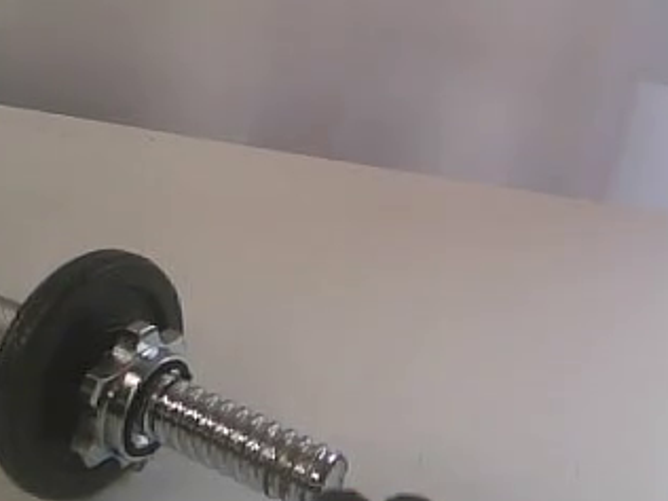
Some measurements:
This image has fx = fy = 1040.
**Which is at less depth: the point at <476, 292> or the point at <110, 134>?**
That would be the point at <476, 292>.

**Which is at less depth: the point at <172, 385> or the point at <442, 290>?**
That would be the point at <172, 385>.

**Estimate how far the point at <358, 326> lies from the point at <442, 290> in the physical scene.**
About 7.0 centimeters apart.

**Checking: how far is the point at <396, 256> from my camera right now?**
Roughly 60.7 centimeters.

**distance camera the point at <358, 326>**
It's roughly 52.9 centimeters from the lens.

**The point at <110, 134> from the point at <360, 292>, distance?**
Roughly 24.8 centimeters.

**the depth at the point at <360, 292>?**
About 56.1 centimeters.

